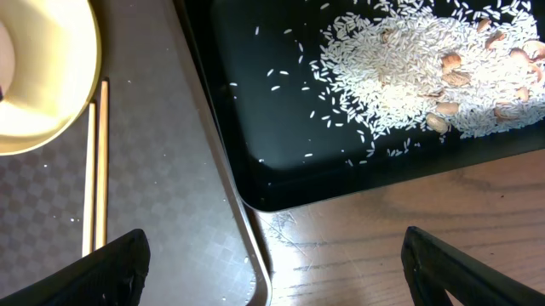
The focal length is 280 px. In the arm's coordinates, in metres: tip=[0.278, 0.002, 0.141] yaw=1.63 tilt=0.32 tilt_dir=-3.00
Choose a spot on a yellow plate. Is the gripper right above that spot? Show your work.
Yellow plate: pixel (52, 26)
Where the gripper would land: (275, 172)
Offset right in the picture: about -0.185 m
Offset up in the picture: about 0.122 m
Picture right, in the arm's axes = (cos(yaw), sin(yaw)) = (cos(1.63), sin(1.63)) = (-0.059, 0.998)
Picture up, in the arm's axes = (-sin(yaw), cos(yaw)) = (-0.998, -0.059)
Move = offset right * picture right + offset up * picture up = -0.185 * (-0.059, 0.998) + 0.122 * (-0.998, -0.059) = (-0.111, -0.192) m
New position = tip + move = (0.278, 0.002) + (-0.111, -0.192) = (0.167, -0.190) m
Distance to move = sqrt((-0.111)^2 + (-0.192)^2) = 0.222 m
Lined up (within 0.02 m)? 0.222 >= 0.02, so no
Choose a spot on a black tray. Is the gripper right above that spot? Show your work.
Black tray: pixel (269, 132)
Where the gripper would land: (275, 172)
Offset right in the picture: about -0.006 m
Offset up in the picture: about 0.035 m
Picture right, in the arm's axes = (cos(yaw), sin(yaw)) = (cos(1.63), sin(1.63)) = (-0.059, 0.998)
Picture up, in the arm's axes = (-sin(yaw), cos(yaw)) = (-0.998, -0.059)
Move = offset right * picture right + offset up * picture up = -0.006 * (-0.059, 0.998) + 0.035 * (-0.998, -0.059) = (-0.035, -0.008) m
New position = tip + move = (0.278, 0.002) + (-0.035, -0.008) = (0.243, -0.006) m
Distance to move = sqrt((-0.035)^2 + (-0.008)^2) = 0.036 m
Lined up (within 0.02 m)? 0.036 >= 0.02, so no
